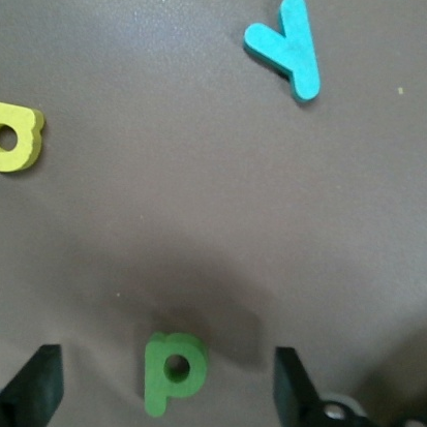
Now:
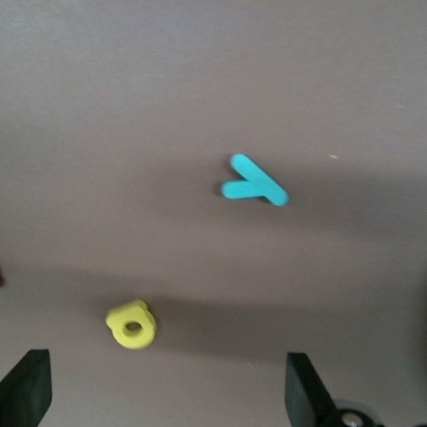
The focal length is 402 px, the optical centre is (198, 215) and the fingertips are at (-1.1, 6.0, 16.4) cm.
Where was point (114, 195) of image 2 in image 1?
out of view
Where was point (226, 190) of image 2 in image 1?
[252, 33]
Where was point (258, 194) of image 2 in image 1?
[286, 64]
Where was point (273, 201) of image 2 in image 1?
[299, 86]
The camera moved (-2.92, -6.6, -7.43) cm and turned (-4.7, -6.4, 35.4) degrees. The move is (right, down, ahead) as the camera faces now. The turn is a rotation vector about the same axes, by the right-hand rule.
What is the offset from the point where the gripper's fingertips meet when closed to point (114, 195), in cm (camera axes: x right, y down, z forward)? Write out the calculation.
Same point in image 1: out of view, so can't triangulate
Depth ≈ 21.8 cm
Right of the camera = (x − centre x) × depth ÷ focal length = (114 − 198) × 21.8 ÷ 402 = -4.6 cm
Down from the camera = (y − centre y) × depth ÷ focal length = (195 − 215) × 21.8 ÷ 402 = -1.1 cm
From the fingertips = (right, down, depth) − fingertips = (-4.6, -1.1, 21.8) − (-1.1, 6.0, 16.4) = (-3.5, -7.1, 5.4) cm
Is that point where the fingertips would close? no
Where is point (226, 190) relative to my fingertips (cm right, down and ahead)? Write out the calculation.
Same point in image 1: (252, 33)
Lens distortion: small
Corrected for the turn = (252, 33) rotated by (4.7, 6.4, -35.4) degrees = (166, -19)
Parallax in y = -19 − 190 = -209 px
Pixels from centre = -19 − 215 = -234 px
Depth = (focal length × move down − pixels from centre × move ahead) ÷ parallax = (402 × (-6.6) − (-234) × (-7.43)) ÷ (-209) = (-2653.2 − 1738.62) ÷ (-209) = -4391.82 ÷ (-209) = 21.0 cm
Right of the camera = (x − centre x) × depth ÷ focal length = (226 − 198) × 21.0 ÷ 402 = 1.5 cm
Down from the camera = (y − centre y) × depth ÷ focal length = (190 − 215) × 21.0 ÷ 402 = -1.3 cm
From the fingertips = (right, down, depth) − fingertips = (1.5, -1.3, 21.0) − (-1.1, 6.0, 16.4) = (2.6, -7.3, 4.6) cm
Is that point where the fingertips would close? no
